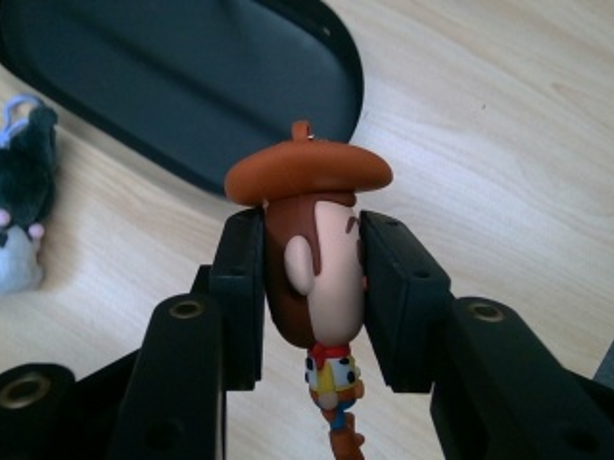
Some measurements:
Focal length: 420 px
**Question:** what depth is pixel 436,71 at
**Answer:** 31.1 cm

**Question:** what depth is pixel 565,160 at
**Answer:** 31.0 cm

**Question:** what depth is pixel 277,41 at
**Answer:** 30.6 cm

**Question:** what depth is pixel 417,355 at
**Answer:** 7.9 cm

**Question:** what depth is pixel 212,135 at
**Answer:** 30.1 cm

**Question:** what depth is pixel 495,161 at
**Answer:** 30.8 cm

